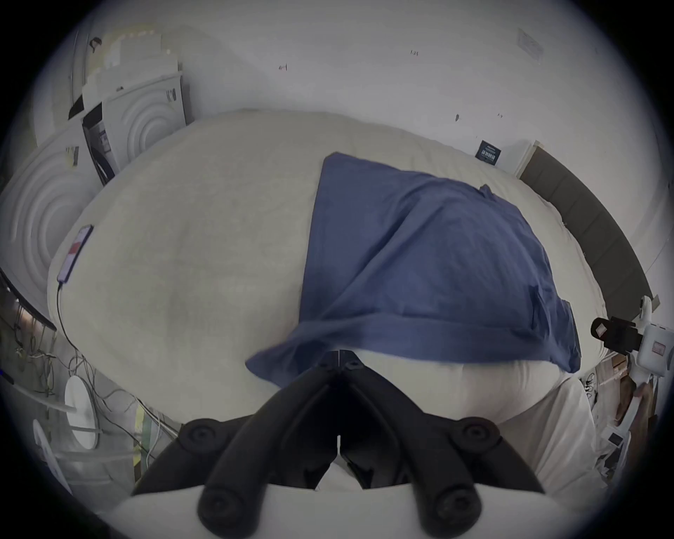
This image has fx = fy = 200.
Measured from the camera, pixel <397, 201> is 340 millimeters away.
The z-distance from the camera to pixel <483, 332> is 217 millimeters.
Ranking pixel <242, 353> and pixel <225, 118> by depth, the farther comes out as pixel <225, 118>.
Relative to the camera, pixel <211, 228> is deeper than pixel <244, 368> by 91 millimeters.
